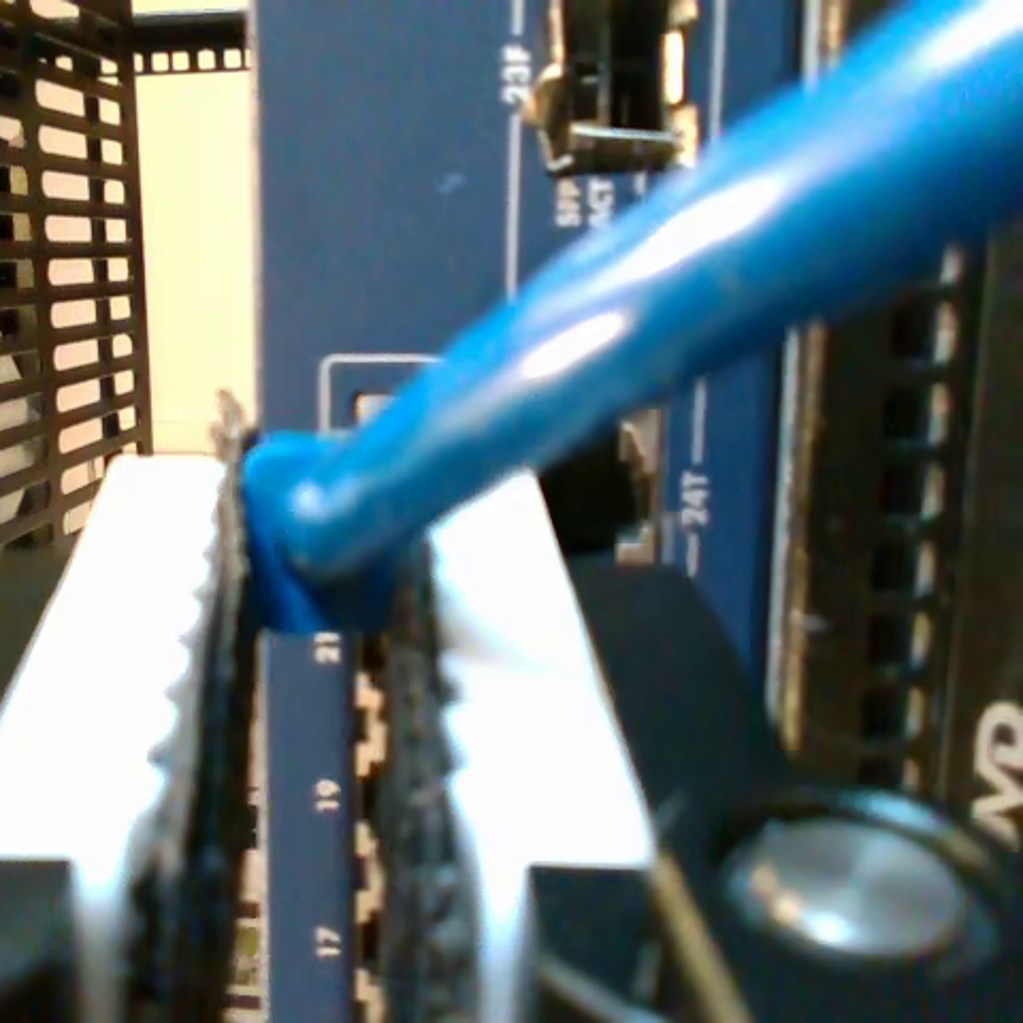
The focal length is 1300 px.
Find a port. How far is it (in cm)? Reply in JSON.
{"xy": [608, 105], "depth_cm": 10.5}
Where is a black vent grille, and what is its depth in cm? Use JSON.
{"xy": [15, 101], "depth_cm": 40.9}
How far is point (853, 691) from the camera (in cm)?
10.2
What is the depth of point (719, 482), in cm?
11.0
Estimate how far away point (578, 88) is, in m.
0.105
